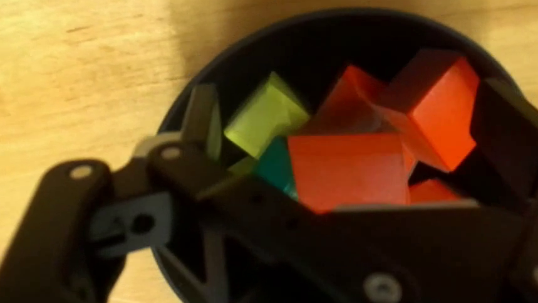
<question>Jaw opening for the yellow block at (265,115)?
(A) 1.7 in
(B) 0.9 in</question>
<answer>B</answer>
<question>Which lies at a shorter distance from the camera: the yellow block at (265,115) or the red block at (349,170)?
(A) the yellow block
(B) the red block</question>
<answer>B</answer>
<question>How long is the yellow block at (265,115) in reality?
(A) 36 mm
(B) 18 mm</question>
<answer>A</answer>
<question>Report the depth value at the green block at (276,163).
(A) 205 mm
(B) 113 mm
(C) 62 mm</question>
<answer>A</answer>
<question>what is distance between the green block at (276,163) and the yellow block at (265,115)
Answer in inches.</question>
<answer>0.9 in</answer>
